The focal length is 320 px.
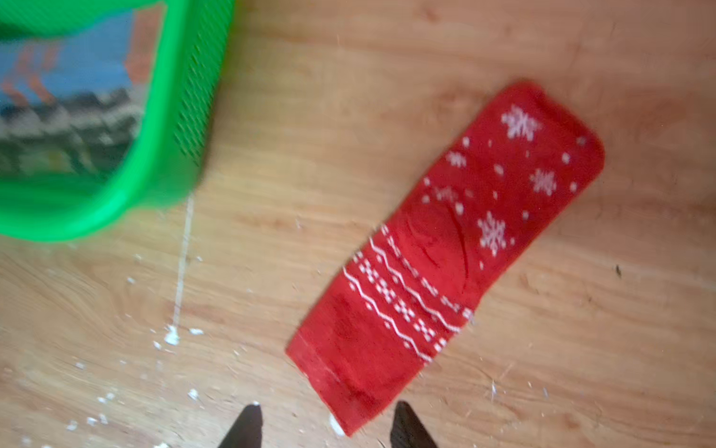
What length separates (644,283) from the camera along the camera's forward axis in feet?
0.71

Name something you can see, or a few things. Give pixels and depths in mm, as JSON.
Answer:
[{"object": "red snowflake sock", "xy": [443, 257], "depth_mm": 217}]

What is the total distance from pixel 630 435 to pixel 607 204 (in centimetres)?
13.2

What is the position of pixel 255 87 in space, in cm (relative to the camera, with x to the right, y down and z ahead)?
(-8.5, -10.4, 26.0)

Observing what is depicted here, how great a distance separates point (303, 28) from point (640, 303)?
0.982 feet

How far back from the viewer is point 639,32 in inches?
9.58

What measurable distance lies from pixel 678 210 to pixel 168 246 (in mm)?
357

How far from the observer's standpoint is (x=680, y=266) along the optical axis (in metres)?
0.22

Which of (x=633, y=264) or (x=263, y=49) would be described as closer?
(x=633, y=264)

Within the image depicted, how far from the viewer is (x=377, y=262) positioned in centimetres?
22.2

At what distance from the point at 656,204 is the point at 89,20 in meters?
0.47

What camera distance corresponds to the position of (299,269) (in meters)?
0.23

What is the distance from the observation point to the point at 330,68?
0.844 feet

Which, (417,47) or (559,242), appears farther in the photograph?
(417,47)

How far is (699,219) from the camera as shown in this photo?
0.22m

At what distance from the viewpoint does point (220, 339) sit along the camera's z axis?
0.756 ft

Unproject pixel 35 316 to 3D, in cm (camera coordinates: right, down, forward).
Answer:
(-27.8, 7.4, 24.5)
